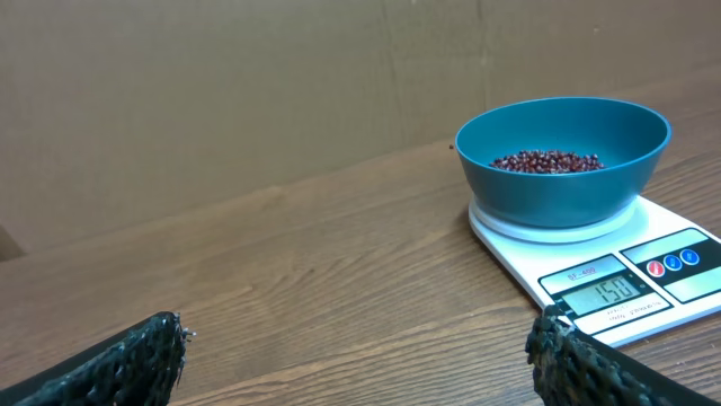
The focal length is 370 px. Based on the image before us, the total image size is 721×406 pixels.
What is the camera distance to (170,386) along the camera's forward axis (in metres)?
0.091

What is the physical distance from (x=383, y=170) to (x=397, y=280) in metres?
0.247

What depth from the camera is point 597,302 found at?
0.858 feet

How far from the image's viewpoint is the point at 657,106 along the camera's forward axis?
54.5 centimetres

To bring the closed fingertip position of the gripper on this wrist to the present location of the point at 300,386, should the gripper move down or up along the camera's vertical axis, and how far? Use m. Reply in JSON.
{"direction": "down", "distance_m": 0.104}

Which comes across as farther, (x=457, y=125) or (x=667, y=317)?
(x=457, y=125)

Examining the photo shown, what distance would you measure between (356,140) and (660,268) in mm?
434

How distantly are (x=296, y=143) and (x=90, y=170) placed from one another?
1.031ft

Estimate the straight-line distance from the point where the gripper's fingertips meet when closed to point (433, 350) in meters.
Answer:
0.206

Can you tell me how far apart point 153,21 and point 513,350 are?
561 millimetres

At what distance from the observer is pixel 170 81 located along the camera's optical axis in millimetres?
516

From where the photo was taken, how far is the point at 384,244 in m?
0.404

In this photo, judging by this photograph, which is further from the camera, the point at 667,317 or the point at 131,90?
the point at 131,90

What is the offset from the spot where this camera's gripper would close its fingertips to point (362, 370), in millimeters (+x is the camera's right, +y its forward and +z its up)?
(1, 181, -92)

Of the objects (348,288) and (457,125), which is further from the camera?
(457,125)

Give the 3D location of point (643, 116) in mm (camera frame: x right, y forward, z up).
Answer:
(245, 315, 76)

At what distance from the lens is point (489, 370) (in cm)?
25.4

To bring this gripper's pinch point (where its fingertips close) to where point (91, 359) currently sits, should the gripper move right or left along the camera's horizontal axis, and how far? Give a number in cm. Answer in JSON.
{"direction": "left", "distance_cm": 4.9}

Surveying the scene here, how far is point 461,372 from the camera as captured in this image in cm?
25.7

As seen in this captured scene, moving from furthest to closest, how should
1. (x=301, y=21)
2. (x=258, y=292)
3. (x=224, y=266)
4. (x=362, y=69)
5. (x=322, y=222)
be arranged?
1. (x=362, y=69)
2. (x=301, y=21)
3. (x=322, y=222)
4. (x=224, y=266)
5. (x=258, y=292)

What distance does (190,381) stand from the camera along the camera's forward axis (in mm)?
302

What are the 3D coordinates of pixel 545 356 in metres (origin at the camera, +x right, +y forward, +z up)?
(0.046, 0.091, -0.038)

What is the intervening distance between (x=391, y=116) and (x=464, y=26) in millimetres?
172

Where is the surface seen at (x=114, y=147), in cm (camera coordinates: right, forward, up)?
(-37.1, 54.3, 8.6)

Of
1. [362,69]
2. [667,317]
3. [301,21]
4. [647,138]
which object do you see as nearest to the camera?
[667,317]

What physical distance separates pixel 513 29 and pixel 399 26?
0.599 ft

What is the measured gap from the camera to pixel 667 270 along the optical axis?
0.271 metres
